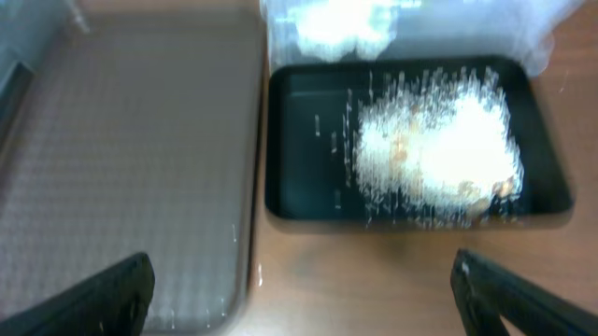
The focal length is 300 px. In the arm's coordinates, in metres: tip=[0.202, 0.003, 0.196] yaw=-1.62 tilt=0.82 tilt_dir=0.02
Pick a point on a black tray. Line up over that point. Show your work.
Black tray: at (308, 87)
Where the gripper would land: (313, 286)
Offset right in the image ≈ -0.002 m
Offset up in the image ≈ 0.222 m
Image right, in the arm's axes = (cos(yaw), sin(yaw)) = (cos(-1.62), sin(-1.62)) = (-0.049, -0.999)
Image up, in the arm's axes = (-sin(yaw), cos(yaw)) = (0.999, -0.049)
Move = offset right × image right + offset up × image up = -0.002 × (-0.049, -0.999) + 0.222 × (0.999, -0.049) = (0.222, -0.009) m
New position = tip + move = (0.202, 0.003) + (0.222, -0.009) = (0.424, -0.006) m
Length of the move = √(0.222² + (-0.009)²) = 0.222 m
Lined up before moving (within 0.02 m)? 0.222 ≥ 0.02, so no
